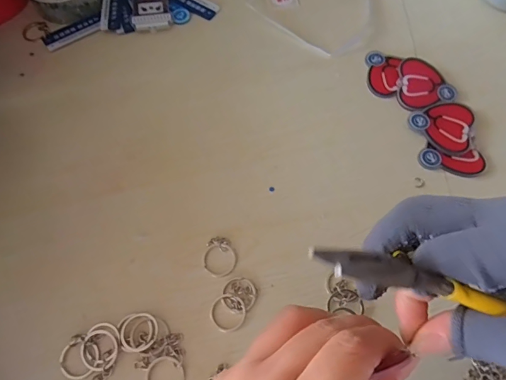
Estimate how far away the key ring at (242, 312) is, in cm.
26.0
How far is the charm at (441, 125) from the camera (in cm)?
32.3
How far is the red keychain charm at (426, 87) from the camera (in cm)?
34.1
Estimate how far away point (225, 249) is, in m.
0.276
